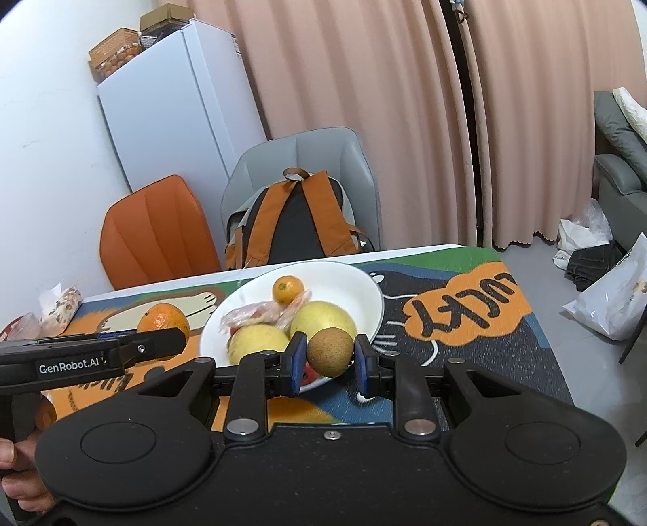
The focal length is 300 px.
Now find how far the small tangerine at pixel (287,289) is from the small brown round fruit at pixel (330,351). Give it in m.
0.239 m.

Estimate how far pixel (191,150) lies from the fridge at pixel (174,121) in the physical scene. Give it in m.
0.139 m.

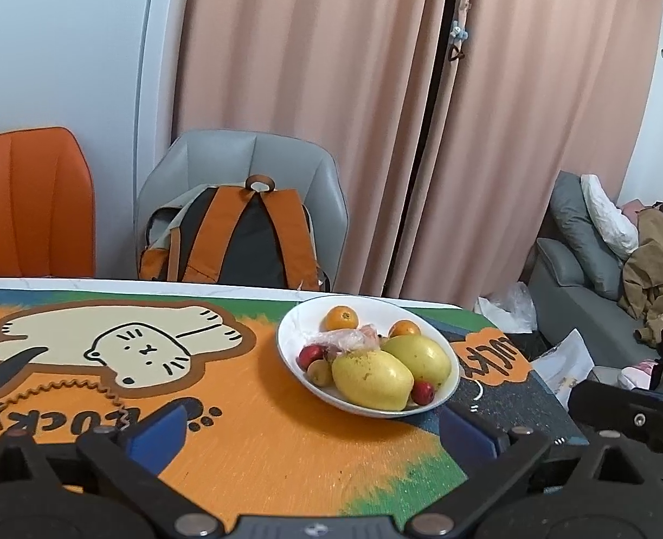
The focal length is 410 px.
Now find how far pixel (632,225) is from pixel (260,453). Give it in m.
2.226 m.

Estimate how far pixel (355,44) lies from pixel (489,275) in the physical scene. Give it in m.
1.327 m.

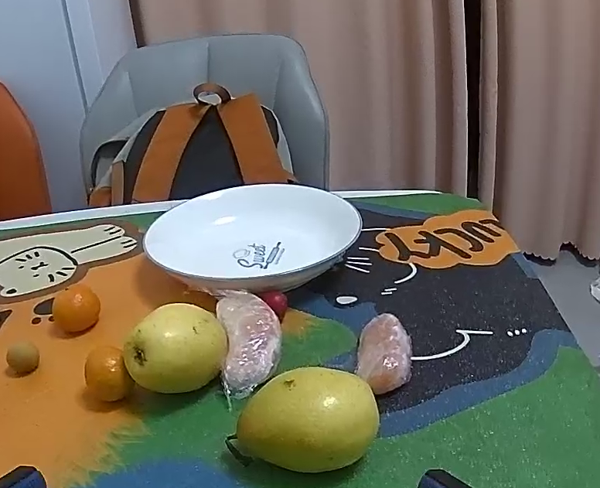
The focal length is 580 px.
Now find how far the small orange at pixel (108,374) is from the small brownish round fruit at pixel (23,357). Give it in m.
0.099 m.

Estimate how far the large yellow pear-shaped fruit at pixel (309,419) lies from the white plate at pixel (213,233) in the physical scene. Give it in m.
0.322 m.

